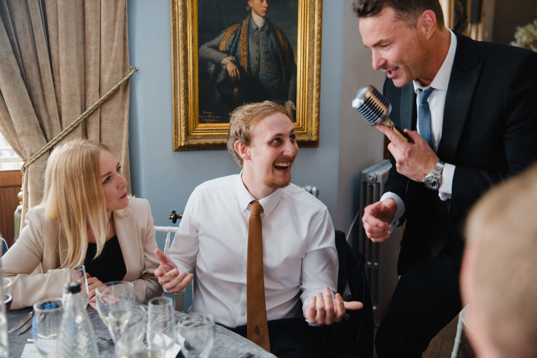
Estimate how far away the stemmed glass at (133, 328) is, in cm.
94.3
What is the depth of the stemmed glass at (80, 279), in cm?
110.0
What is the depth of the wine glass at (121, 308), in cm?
103.1
